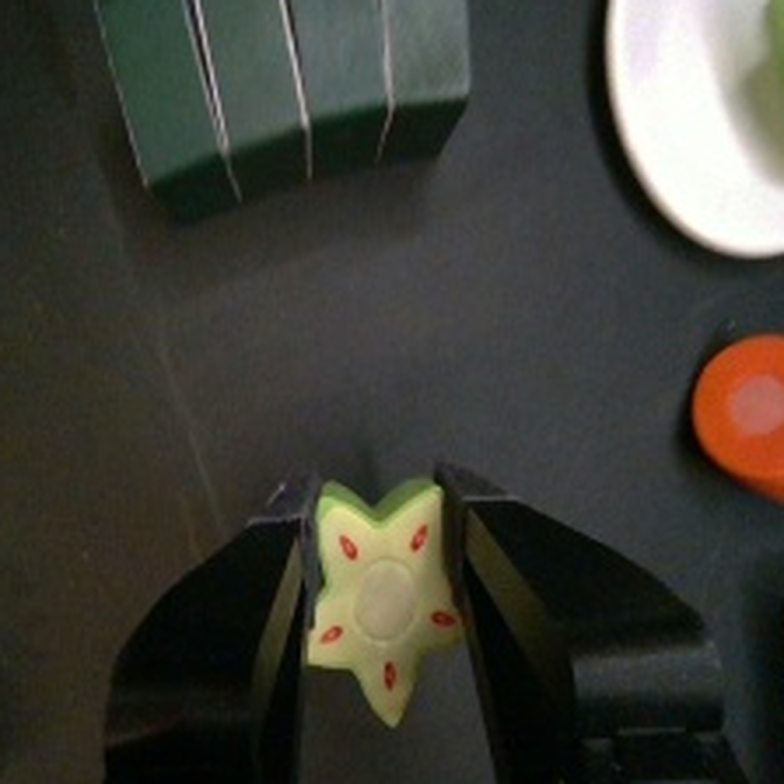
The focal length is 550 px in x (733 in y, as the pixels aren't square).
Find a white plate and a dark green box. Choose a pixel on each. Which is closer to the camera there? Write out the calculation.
White plate: pixel (698, 96), depth ≈ 18.0 cm
Dark green box: pixel (148, 36), depth ≈ 13.6 cm
Comparison: 13.6 < 18.0
Closer to the camera: dark green box
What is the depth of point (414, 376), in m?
0.182
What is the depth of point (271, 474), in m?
0.181
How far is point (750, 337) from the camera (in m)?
0.188
